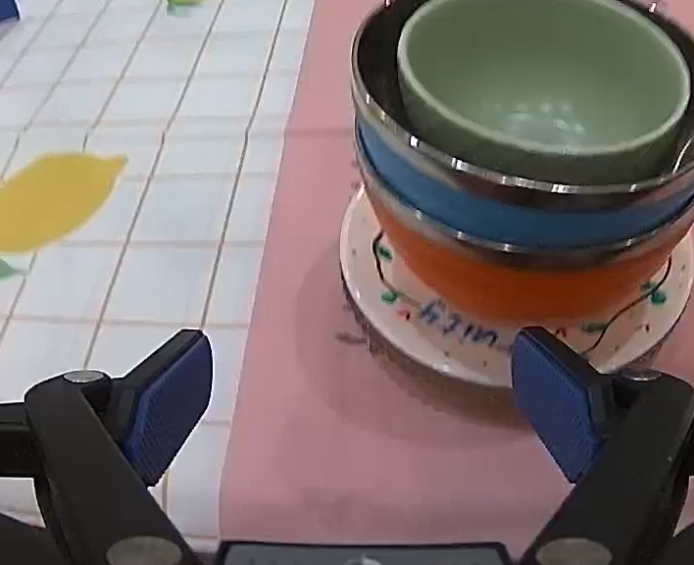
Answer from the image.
Prompt: Is the surface at (368,212) less than 45 cm from the camera? True or false?
Response: true

Prompt: How far is the surface at (277,322) from where the picture was taken? Roughly is fine.
Response: 31 cm

Prompt: Please tell me the depth of the surface at (110,284) as seen from the camera. Roughly is fine.
Response: 33 cm

Prompt: Farther one, the surface at (180,69) or the surface at (98,263)?
Response: the surface at (180,69)

